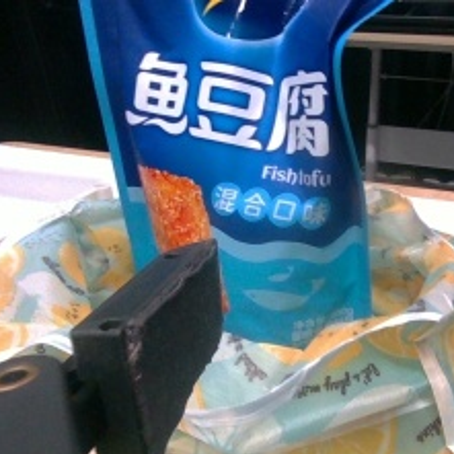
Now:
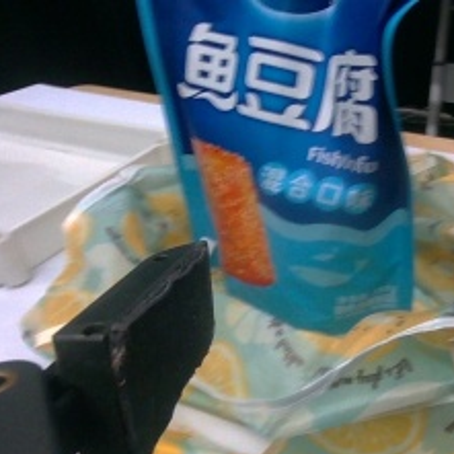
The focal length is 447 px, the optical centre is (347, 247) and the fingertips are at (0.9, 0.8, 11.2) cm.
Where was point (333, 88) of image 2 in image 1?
[285, 107]
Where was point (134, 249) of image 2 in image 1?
[75, 279]
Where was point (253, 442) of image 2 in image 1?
out of view
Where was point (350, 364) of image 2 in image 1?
[318, 364]
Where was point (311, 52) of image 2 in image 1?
[262, 75]
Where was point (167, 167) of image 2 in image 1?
[110, 201]
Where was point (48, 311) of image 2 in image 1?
out of view
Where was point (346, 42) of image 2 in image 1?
[296, 64]
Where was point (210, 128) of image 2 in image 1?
[159, 154]
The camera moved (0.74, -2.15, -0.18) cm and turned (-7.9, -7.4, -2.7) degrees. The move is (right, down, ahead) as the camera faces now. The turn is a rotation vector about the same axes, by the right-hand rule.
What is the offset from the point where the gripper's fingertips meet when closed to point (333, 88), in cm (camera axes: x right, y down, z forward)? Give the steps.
Same point in image 1: (285, 107)
Lens distortion: small
With the camera's turn undone = (285, 107) rotated by (7.9, 7.4, 2.7) degrees = (350, 36)
Disparity in y = 36 - 88 = -52 px
Pixels from centre = 36 - 247 = -211 px
Depth = (focal length * move down - pixels from centre * move ahead) / disparity = (447 * (-2.15) - (-211) * (-0.18)) / (-52) = (-961.05 - 37.98) / (-52) = -999.03 / (-52) = 19.2 cm
Right of the camera = (x - centre x) * depth / focal length = (333 - 347) * 19.2 / 447 = -0.6 cm
Down from the camera = (y - centre y) * depth / focal length = (88 - 247) * 19.2 / 447 = -6.8 cm
From the fingertips = (right, down, depth) - fingertips = (-0.6, -6.8, 19.2) - (0.9, 0.8, 11.2) = (-1.5, -7.6, 8.0) cm
Is that point where the fingertips would close? no
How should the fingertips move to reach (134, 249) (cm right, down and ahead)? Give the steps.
Same point in image 1: (75, 279)
Lens distortion: small
With the camera's turn undone = (75, 279) rotated by (7.9, 7.4, 2.7) degrees = (149, 206)
Disparity in y = 206 - 249 = -43 px
Pixels from centre = 206 - 247 = -41 px
Depth = (focal length * move down - pixels from centre * move ahead) / disparity = (447 * (-2.15) - (-41) * (-0.18)) / (-43) = (-961.05 - 7.38) / (-43) = -968.43 / (-43) = 22.5 cm
Right of the camera = (x - centre x) * depth / focal length = (134 - 347) * 22.5 / 447 = -10.7 cm
Down from the camera = (y - centre y) * depth / focal length = (249 - 247) * 22.5 / 447 = 0.1 cm
From the fingertips = (right, down, depth) - fingertips = (-10.7, 0.1, 22.5) - (0.9, 0.8, 11.2) = (-11.6, -0.7, 11.3) cm
Is that point where the fingertips would close? no
